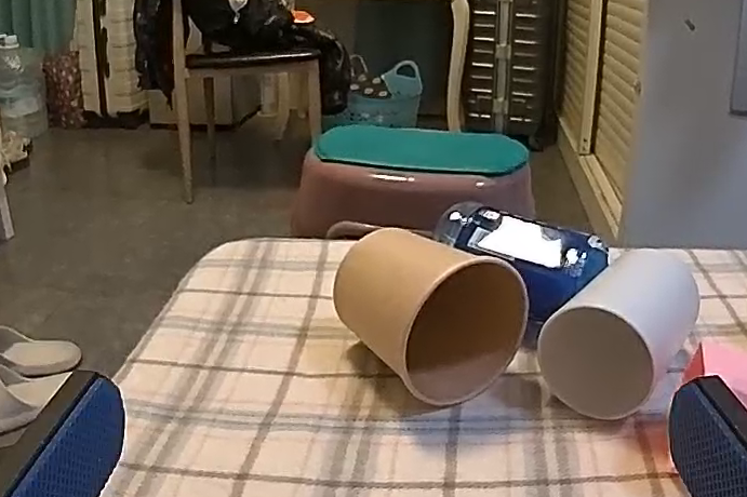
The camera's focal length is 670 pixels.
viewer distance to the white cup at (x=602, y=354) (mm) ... 336
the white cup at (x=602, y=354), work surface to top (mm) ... 68
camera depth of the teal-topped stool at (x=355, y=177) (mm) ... 900
